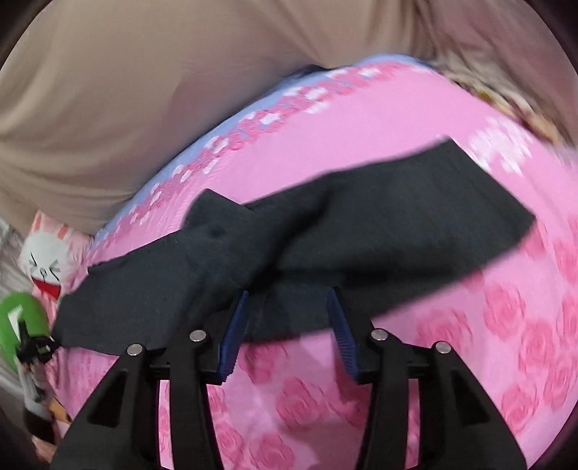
Q: Any pants in view?
A: yes
